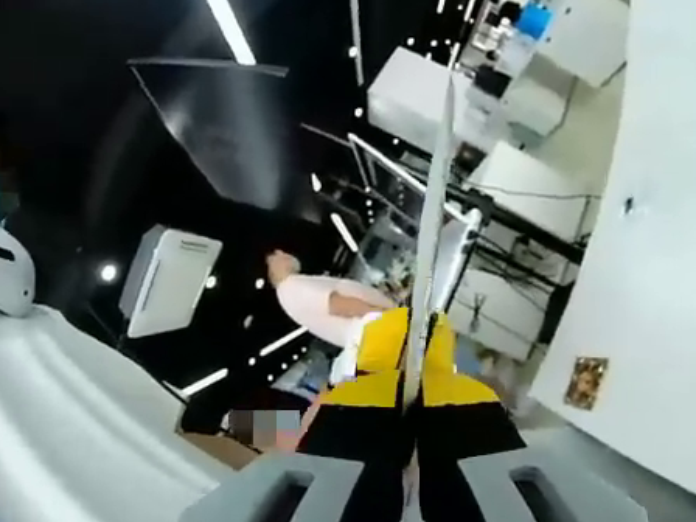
(1) Not the pixel distance, the real one: how far is the point at (487, 364) from the point at (345, 302)? (Unit: metres) Round it. Answer in a sentence.
Solution: The 3D distance between the point at (487, 364) and the point at (345, 302) comes to 1.4 meters.
(2) Not the pixel distance, the real one: how far is the point at (668, 132) from the point at (507, 216)? (Unit: metres) Round it. Answer in a sentence.
Solution: The 3D distance between the point at (668, 132) and the point at (507, 216) comes to 0.4 meters.
(3) Not the pixel distance, the real one: how far is the point at (462, 146) from the point at (406, 27)? (Unit: metres) Round it. Answer in a sentence.
Solution: The 3D distance between the point at (462, 146) and the point at (406, 27) comes to 2.2 meters.
(4) Depth of the point at (507, 216) from the viewer? (Unit: metres) Round it. Tell me briefly.
Solution: The scene depth at the point at (507, 216) is 0.7 meters.
(5) how far away is the point at (314, 2) from the camera in this shot
(Unit: metres) Round it. Answer in a sentence.
Solution: In this image, the depth of the point at (314, 2) is roughly 2.4 meters.
(6) Depth estimate for the point at (487, 364), please. (Unit: metres) Round it. Answer in a sentence.
Solution: The distance between the lens and the point at (487, 364) is 2.2 meters.
(7) distance from camera to the point at (345, 302)? (Unit: metres) Round it. Answer in a sentence.
Solution: The point at (345, 302) has a depth from the camera of 1.4 meters.
(8) the point at (406, 27) vs the point at (668, 132), which is further away
Answer in a sentence.
Solution: As for the point at (406, 27) and the point at (668, 132), the farther away is the point at (406, 27).
